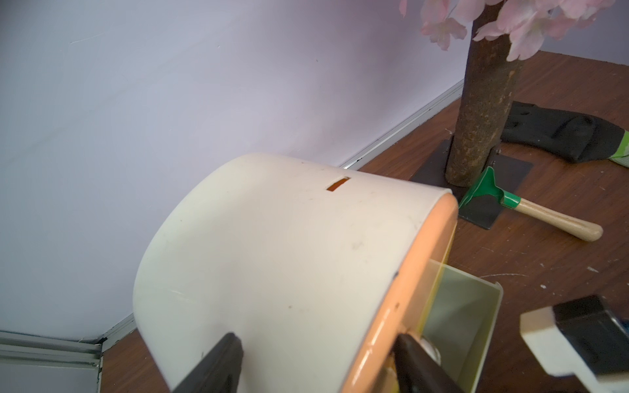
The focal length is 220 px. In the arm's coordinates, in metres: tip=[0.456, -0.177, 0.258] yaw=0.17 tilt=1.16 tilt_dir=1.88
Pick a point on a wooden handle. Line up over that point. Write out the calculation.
Wooden handle: pixel (566, 221)
Spot straight below the gripper: (315, 339)
Gap right in the image ≈ 0.277 m
Gap up in the image ≈ 0.151 m
Image right, in the arm's axes = (cos(yaw), sin(yaw)) = (cos(0.17), sin(0.17)) = (0.986, 0.169)
Image up, in the arm's axes = (-sin(yaw), cos(yaw)) = (-0.169, 0.986)
Move = gap right * image right + gap up * image up = 0.277 * (0.986, 0.169) + 0.151 * (-0.169, 0.986) = (0.248, 0.196) m
New position = tip + move = (0.456, -0.177) + (0.248, 0.196) = (0.704, 0.019) m
Length of the move = sqrt(0.248^2 + 0.196^2) = 0.316 m
Lined up before the move (within 0.02 m)? 0.316 >= 0.02, so no
